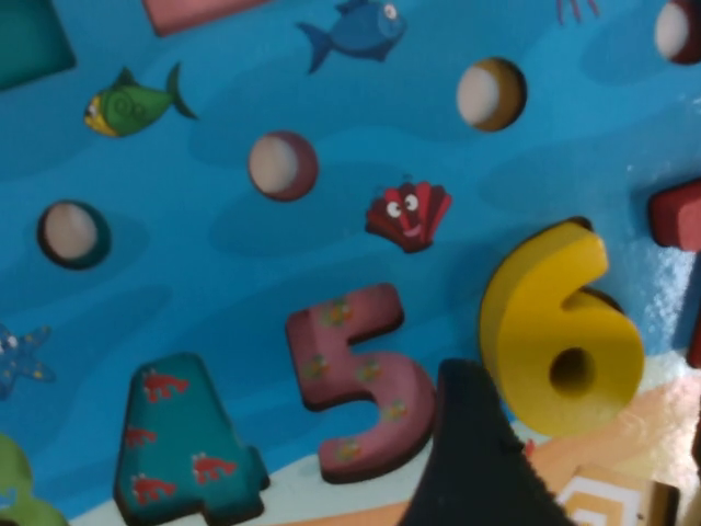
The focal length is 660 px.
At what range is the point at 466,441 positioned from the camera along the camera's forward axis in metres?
0.083

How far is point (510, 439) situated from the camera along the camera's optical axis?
0.280 feet

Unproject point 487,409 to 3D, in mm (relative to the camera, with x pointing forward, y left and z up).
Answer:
(93, -19, -19)

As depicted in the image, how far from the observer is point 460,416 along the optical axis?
0.090m

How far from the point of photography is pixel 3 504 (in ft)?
0.444

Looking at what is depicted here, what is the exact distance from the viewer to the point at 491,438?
84mm

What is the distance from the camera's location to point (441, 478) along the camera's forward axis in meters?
0.074

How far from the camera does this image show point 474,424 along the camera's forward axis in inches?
3.45

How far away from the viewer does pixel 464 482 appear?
7.3cm

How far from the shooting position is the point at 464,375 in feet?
0.348
